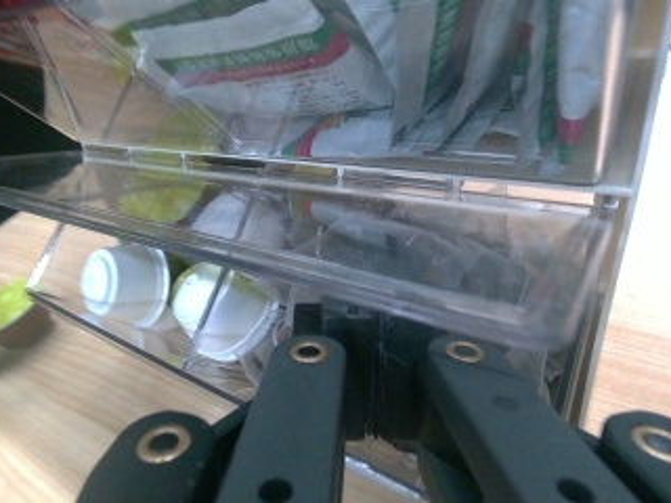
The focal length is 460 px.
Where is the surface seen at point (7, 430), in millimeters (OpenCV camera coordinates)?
(-204, 112, 275)

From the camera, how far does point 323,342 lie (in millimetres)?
74

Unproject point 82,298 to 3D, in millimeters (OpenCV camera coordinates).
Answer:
(-137, 26, 241)

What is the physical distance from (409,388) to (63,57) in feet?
0.526

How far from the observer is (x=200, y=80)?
0.459 ft

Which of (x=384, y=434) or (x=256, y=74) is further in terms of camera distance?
(x=256, y=74)

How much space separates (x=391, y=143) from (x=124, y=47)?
0.282 ft

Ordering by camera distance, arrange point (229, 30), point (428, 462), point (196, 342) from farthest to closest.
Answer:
point (196, 342) → point (229, 30) → point (428, 462)

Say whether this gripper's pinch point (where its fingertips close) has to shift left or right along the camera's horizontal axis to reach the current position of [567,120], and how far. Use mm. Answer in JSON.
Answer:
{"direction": "right", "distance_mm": 50}

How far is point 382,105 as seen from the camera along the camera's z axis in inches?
5.31

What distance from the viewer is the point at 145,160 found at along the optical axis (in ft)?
0.778

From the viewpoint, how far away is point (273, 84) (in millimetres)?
131

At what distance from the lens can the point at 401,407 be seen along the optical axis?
0.080 meters

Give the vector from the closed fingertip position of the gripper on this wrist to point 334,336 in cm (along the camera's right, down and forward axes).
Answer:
(-0.5, 0.9, -3.2)

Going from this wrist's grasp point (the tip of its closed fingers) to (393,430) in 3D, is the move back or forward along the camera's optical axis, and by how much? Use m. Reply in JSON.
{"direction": "back", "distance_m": 0.031}

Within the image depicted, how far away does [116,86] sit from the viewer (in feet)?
0.545

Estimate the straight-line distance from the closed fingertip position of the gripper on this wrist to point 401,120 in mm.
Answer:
53

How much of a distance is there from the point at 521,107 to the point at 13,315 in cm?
33.9

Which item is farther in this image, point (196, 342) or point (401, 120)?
point (196, 342)

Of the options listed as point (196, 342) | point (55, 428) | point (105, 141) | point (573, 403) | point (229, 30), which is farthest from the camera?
point (55, 428)

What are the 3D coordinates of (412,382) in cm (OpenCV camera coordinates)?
(1.3, 2.3, 8.0)

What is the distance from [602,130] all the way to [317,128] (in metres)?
0.085

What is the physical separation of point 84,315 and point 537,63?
222 millimetres

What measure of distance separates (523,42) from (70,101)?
0.185 metres

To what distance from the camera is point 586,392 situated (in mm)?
136

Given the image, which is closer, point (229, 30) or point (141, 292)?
point (229, 30)

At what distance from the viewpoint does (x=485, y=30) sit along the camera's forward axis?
0.108 m
